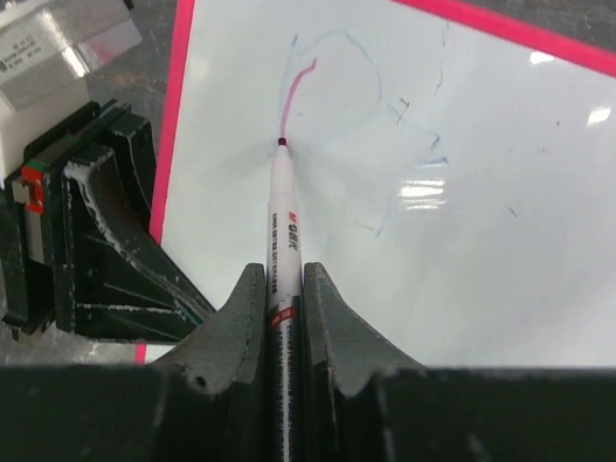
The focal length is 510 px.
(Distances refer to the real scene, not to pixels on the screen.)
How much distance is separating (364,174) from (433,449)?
5.93 inches

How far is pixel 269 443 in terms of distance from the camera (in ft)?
0.30

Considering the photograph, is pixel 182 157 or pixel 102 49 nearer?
pixel 102 49

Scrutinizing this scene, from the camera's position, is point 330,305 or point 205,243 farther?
point 205,243

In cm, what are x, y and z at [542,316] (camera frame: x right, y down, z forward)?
(8.7, 3.2, 19.1)

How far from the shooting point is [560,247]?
174 millimetres

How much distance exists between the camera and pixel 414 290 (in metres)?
0.20

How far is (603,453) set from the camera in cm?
3.2

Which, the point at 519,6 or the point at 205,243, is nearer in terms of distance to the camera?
the point at 205,243

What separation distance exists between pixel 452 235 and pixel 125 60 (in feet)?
0.97

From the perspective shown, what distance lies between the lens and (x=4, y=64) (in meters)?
0.16

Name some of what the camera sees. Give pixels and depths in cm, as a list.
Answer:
- board (525, 238): 17.5 cm
- white marker (284, 226): 14.6 cm

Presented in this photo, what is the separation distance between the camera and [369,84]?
0.17 meters

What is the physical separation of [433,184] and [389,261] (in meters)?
0.04

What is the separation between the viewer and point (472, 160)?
6.62 inches

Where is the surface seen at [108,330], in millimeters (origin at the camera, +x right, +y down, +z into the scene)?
(-96, 48, 241)

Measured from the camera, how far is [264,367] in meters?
0.11

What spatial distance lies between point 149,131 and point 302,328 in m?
0.15
